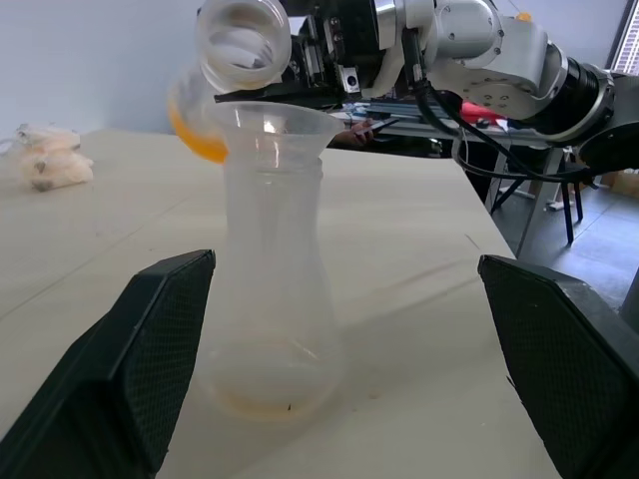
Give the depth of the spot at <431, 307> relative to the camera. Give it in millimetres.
Its depth is about 317 millimetres.
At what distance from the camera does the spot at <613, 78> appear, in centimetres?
Looks like 30.0 centimetres.
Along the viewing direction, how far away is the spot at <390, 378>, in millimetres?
That's 241 millimetres.
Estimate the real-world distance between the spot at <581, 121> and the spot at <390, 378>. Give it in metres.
Somewhere around 0.246 metres.
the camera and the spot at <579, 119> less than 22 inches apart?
yes
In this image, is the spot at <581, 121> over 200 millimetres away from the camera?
yes
